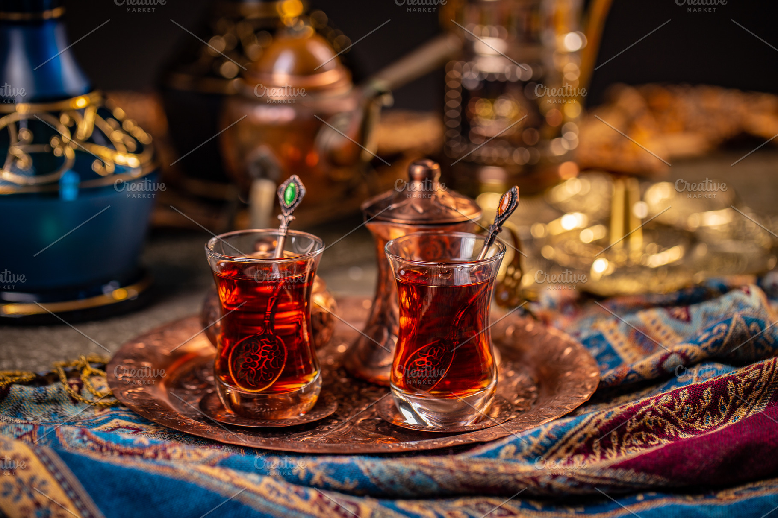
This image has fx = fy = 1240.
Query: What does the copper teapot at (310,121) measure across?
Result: 11.9 centimeters
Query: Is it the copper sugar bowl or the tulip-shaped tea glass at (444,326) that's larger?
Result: the copper sugar bowl
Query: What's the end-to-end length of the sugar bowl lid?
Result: 5.6 centimeters
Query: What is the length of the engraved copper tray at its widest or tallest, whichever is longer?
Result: 24.7 centimeters
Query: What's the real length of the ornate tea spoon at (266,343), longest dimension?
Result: 10.5 centimeters
